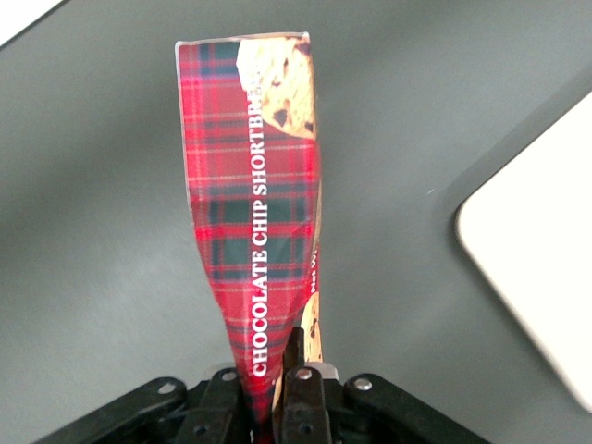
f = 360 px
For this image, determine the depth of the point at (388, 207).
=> 321 millimeters
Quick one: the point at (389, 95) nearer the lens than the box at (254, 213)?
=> No
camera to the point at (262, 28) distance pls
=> 308 millimeters
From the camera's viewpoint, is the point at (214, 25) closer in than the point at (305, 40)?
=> No
